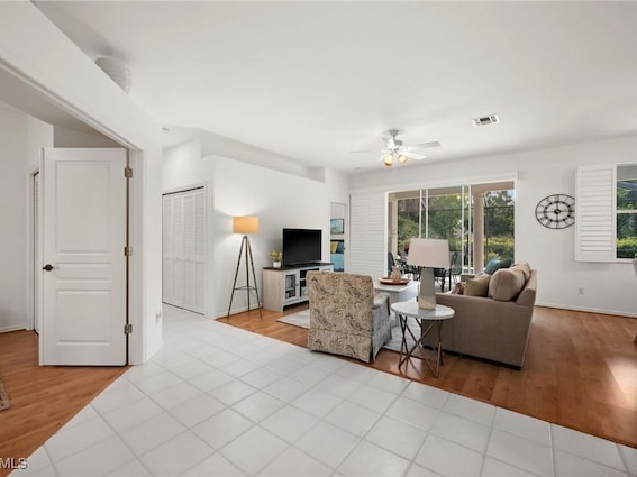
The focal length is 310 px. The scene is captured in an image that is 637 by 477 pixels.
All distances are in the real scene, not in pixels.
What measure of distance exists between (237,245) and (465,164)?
473cm

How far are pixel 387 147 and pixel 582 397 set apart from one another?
3.85 m

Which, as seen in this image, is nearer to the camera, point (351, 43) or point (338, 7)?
point (338, 7)

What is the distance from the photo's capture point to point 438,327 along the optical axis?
10.2 ft

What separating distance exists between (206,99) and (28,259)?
125 inches

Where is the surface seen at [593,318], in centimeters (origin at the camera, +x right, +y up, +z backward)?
(419, -122, -489)

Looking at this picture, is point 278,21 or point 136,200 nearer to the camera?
point 278,21

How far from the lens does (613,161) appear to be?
509cm

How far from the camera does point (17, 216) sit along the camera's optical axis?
394 centimetres

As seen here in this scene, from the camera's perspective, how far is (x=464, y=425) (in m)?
2.08

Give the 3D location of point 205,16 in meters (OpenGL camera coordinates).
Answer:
(-0.81, 1.59, -2.19)

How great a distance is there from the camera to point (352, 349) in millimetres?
3126

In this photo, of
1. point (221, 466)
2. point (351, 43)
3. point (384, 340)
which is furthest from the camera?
point (384, 340)

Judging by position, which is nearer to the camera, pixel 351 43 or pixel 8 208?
pixel 351 43

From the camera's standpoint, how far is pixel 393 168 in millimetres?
7126

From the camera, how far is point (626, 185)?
510cm

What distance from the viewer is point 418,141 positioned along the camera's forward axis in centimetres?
518

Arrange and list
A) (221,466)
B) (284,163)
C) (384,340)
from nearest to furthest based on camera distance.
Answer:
1. (221,466)
2. (384,340)
3. (284,163)

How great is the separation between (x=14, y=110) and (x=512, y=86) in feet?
19.6

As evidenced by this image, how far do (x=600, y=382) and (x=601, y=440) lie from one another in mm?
1039

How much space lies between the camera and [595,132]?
4.77 m

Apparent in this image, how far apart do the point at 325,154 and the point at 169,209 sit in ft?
9.99

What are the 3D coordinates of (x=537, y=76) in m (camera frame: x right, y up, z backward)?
(2.11, 1.57, -3.08)
